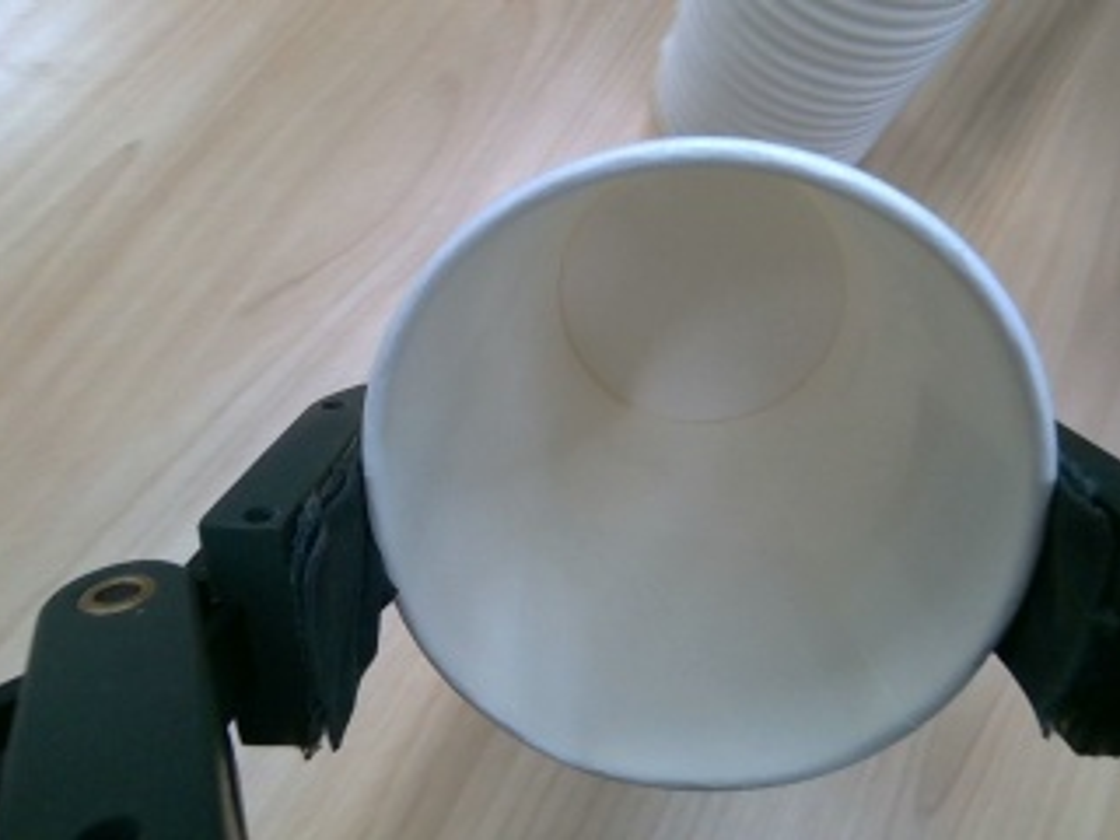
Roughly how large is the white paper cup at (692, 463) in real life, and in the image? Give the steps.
Actual size ≈ 7.1 cm
Edges: (365, 463), (1051, 463)
Size in pixels = 1051 - 365 = 686 px
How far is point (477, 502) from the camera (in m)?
0.100
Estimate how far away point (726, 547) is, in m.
0.117
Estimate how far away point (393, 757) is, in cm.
18.4
